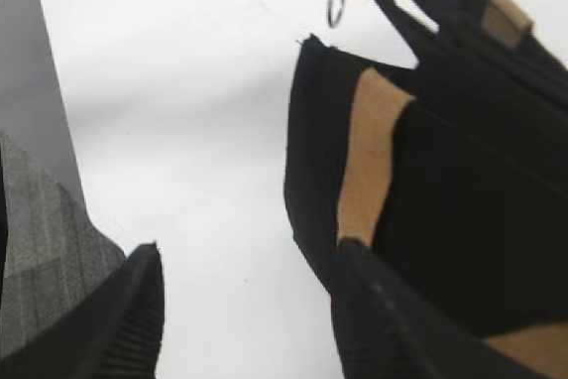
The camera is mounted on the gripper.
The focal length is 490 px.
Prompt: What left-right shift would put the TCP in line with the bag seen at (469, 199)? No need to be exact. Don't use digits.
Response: Nine centimetres right.

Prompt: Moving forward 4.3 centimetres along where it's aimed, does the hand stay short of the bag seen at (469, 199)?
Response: Yes.

